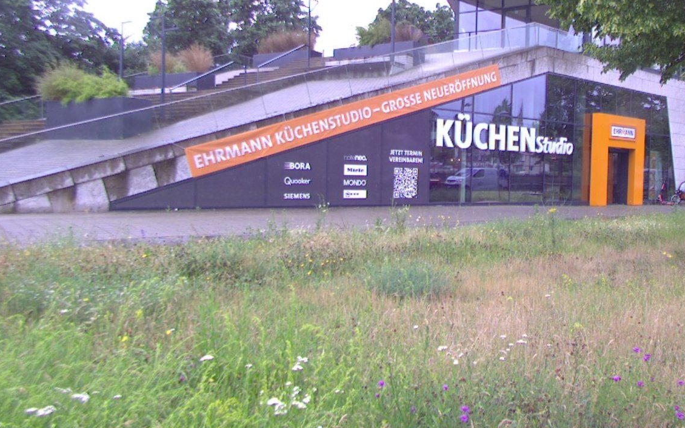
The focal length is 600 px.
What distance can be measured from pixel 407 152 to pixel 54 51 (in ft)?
101

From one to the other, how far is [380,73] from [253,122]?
692 centimetres

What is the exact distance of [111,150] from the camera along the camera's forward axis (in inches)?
650

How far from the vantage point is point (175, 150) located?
16.7 m

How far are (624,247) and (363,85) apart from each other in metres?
12.6

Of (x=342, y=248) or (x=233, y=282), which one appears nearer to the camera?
(x=233, y=282)

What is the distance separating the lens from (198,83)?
25538 mm

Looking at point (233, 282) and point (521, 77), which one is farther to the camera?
point (521, 77)

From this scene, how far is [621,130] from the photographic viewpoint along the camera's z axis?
85.2 ft

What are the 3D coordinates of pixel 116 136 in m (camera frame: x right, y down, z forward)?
(-6.52, -2.20, 18.67)

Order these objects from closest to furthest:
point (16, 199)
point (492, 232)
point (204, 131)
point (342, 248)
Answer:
point (342, 248) → point (492, 232) → point (16, 199) → point (204, 131)

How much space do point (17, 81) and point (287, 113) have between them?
89.4 ft

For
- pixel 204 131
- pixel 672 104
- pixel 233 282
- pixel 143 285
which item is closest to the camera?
pixel 143 285

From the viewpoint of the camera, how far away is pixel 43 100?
67.1ft

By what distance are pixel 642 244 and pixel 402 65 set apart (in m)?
14.5

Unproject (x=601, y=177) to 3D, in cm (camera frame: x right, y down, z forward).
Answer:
(1145, -153, 2534)

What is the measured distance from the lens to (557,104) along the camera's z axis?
150 feet

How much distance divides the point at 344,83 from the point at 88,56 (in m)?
29.9

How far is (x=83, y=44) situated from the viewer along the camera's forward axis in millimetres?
42661

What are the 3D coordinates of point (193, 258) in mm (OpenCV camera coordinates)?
(-1555, 452, 6698)

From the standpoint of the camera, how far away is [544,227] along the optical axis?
1173cm

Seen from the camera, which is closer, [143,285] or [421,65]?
[143,285]

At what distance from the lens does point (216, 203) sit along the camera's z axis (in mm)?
17312
